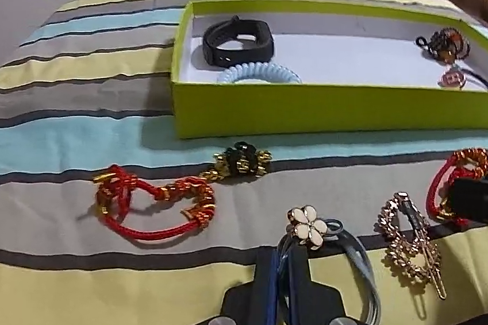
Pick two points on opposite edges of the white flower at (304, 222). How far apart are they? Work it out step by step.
Actual size: about 1.7 cm
Edge pixels: (294, 208), (321, 244)
Size in pixels = sqrt((321 - 294)^2 + (244 - 208)^2) = 45 px
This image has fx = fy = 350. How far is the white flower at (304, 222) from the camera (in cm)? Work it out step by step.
Depth = focal length * actual size / size in pixels = 350 * 1.7 / 45 = 13.2 cm
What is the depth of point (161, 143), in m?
0.185
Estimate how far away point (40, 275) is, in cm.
11.8
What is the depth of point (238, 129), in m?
0.190
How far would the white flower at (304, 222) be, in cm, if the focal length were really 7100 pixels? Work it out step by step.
Depth = focal length * actual size / size in pixels = 7100 * 1.7 / 45 = 268.2 cm
